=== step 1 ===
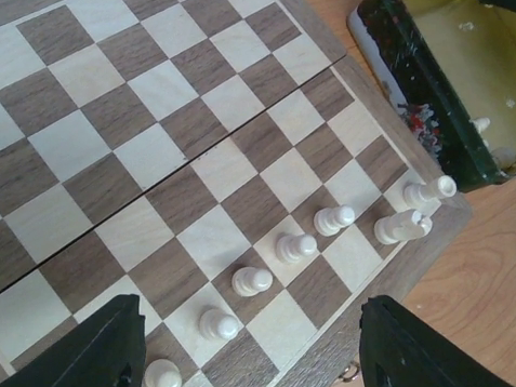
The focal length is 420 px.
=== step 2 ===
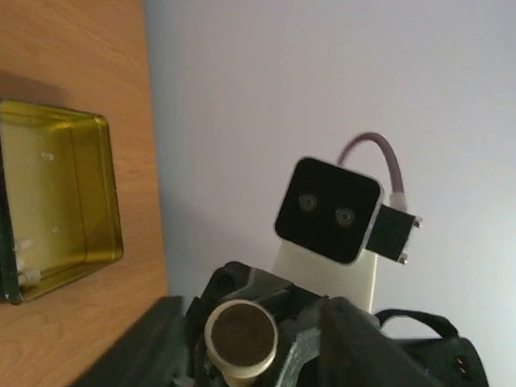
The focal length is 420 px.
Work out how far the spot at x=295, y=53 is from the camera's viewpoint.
Roughly 75.9 centimeters.

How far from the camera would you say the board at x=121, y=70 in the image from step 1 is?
23.7 centimeters or so.

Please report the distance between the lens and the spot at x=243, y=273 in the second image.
The camera is 18.9 centimeters from the spot at x=243, y=273 in the second image.

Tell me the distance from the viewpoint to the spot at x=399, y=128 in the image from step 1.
Estimated at 29.3 centimeters.

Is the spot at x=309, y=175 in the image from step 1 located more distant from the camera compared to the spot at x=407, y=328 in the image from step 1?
yes

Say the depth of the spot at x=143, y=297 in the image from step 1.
The spot at x=143, y=297 in the image from step 1 sits about 21.2 centimeters away.

